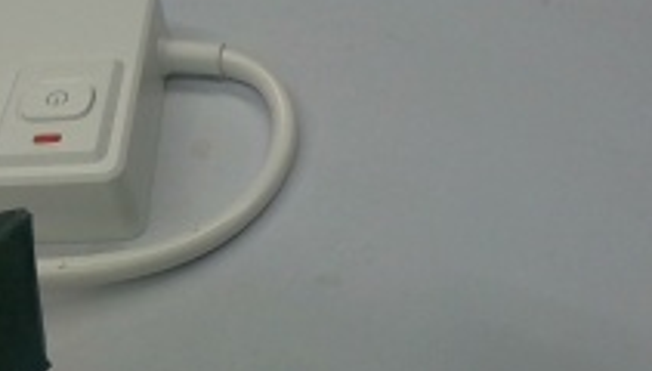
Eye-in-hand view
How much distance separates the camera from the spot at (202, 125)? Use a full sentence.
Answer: Seen from the camera, the spot at (202, 125) lies at a depth of 203 millimeters.
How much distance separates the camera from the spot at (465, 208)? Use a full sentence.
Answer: Seen from the camera, the spot at (465, 208) lies at a depth of 181 millimeters.
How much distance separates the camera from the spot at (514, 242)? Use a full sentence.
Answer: Seen from the camera, the spot at (514, 242) lies at a depth of 173 millimeters.
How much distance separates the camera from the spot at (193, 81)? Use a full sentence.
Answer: Seen from the camera, the spot at (193, 81) lies at a depth of 217 millimeters.
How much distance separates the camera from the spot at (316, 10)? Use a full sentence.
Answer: Seen from the camera, the spot at (316, 10) lies at a depth of 246 millimeters.
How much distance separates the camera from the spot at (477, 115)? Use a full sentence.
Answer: Seen from the camera, the spot at (477, 115) lies at a depth of 206 millimeters.
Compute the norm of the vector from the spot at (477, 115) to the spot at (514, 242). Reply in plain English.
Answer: Straight-line distance, the spot at (477, 115) to the spot at (514, 242): 49 millimeters.
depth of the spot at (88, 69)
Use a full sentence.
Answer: The estimated depth of the spot at (88, 69) from the camera is 179 millimeters.
